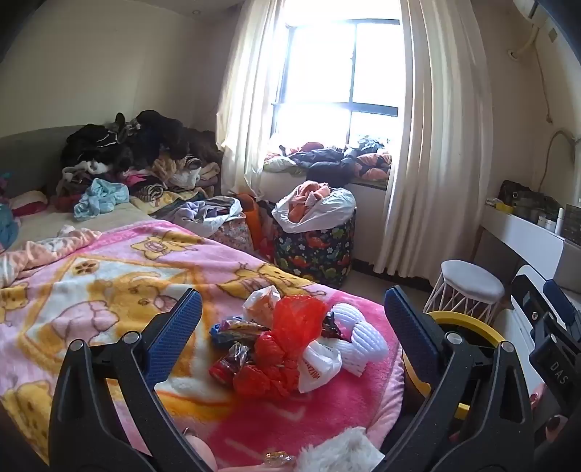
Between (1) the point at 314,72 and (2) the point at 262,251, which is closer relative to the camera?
(2) the point at 262,251

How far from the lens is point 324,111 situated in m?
2.198

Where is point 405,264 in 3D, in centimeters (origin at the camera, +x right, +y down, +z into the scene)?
(76.1, 21.9, 132.8)

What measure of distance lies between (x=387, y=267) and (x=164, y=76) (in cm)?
289.8

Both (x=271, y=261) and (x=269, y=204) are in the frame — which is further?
(x=269, y=204)

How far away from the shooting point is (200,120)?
217.3 cm

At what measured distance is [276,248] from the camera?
4.812ft

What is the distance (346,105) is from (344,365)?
2400mm

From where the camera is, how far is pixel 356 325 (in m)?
0.309

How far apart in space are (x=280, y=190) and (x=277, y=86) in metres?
1.536

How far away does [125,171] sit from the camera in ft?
4.069

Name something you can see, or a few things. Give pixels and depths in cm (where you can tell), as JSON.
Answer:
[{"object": "white plastic bag", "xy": [320, 367], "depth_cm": 23.3}, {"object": "dinosaur-print hamper", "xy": [316, 251], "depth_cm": 127.9}, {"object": "pink blanket", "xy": [109, 269], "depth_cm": 42.0}, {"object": "crumpled red plastic bag", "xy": [291, 327], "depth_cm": 24.8}, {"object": "window sill", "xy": [370, 183]}]

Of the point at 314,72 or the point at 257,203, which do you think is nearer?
the point at 257,203

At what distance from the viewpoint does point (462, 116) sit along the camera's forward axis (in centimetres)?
92.5

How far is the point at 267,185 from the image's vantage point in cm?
189.9

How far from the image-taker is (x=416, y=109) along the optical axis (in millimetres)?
1065

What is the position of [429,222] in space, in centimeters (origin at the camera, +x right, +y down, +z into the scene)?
(89.3, -5.3, 123.6)

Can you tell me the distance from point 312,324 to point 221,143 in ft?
6.537
